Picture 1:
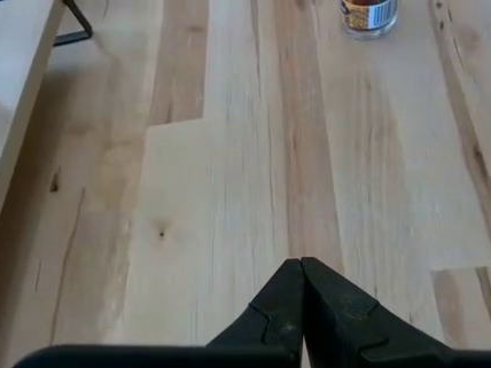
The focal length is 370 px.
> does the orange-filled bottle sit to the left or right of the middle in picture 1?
right
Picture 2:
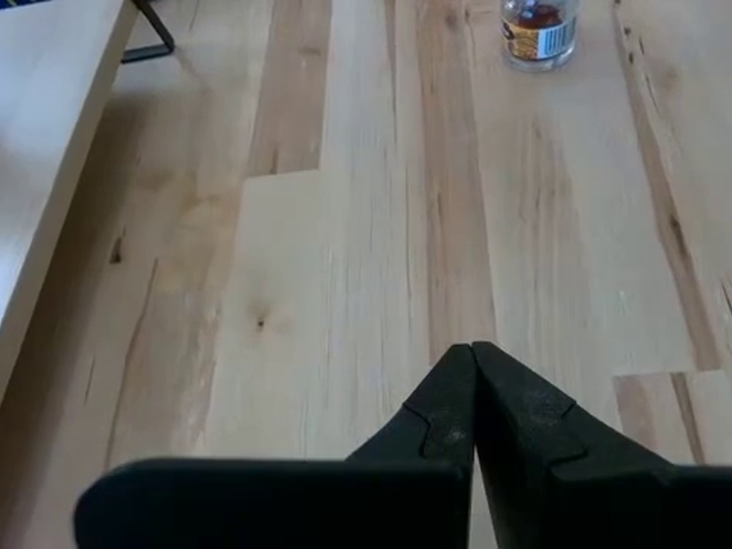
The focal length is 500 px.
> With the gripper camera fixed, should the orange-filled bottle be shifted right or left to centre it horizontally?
left
